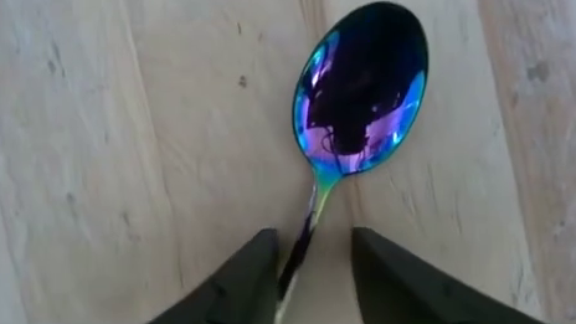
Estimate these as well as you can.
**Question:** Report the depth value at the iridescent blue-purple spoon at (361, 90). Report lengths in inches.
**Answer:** 3.9 in

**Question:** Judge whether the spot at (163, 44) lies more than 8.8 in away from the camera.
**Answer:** no

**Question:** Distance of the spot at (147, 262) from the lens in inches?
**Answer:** 4.3 in

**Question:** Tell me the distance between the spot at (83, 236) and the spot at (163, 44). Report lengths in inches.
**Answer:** 2.2 in

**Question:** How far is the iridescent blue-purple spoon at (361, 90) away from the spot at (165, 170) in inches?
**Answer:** 2.2 in

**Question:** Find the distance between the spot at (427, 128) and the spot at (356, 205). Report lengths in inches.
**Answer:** 1.1 in

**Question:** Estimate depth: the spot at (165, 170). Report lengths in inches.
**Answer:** 4.3 in

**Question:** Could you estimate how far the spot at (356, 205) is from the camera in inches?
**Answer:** 4.3 in

